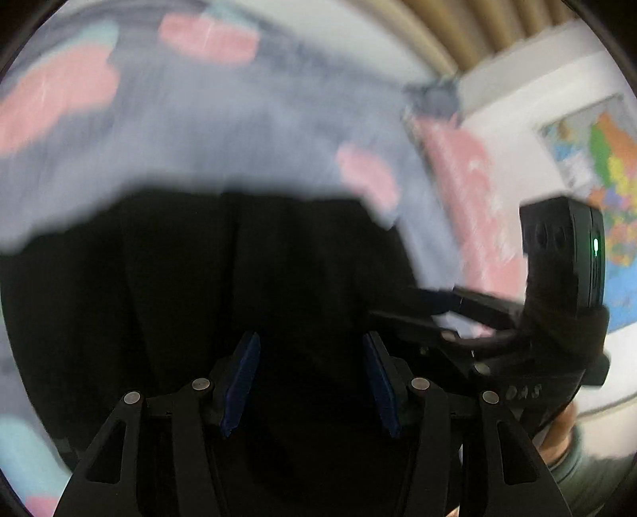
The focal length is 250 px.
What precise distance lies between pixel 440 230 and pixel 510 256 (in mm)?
312

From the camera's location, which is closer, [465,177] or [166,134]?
[166,134]

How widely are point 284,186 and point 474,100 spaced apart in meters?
0.90

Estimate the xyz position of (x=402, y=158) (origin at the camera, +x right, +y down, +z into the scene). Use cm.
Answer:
(21.9, -27.4, 52.9)

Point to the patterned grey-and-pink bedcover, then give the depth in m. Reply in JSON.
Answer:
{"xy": [207, 131], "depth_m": 0.243}

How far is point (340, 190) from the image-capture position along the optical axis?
0.35 metres

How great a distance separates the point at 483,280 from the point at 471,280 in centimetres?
3.5

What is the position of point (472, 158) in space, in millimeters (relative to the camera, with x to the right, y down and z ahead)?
(504, -352, 597)

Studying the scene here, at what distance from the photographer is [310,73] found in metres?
0.41

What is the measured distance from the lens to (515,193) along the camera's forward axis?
710 millimetres

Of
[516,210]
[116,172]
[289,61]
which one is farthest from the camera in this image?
[516,210]

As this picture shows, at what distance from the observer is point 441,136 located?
59.9 centimetres

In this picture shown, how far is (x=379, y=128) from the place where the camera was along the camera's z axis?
0.51m

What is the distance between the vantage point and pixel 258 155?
0.923 feet

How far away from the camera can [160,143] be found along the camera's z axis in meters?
0.20

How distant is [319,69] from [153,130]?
42.3 centimetres

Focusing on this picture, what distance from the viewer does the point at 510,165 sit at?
2.277 feet

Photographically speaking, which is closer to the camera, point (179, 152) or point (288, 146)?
point (179, 152)
